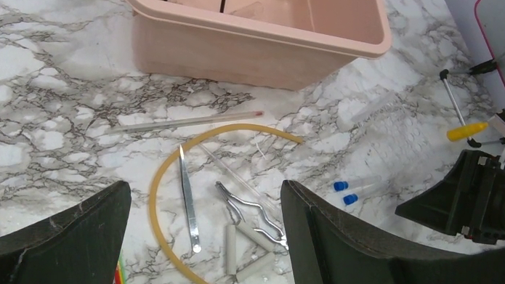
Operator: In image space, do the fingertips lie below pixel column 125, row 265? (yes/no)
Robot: No
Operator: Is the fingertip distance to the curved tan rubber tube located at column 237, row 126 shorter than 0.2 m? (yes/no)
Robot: No
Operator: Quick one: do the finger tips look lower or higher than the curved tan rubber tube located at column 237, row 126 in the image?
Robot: Lower
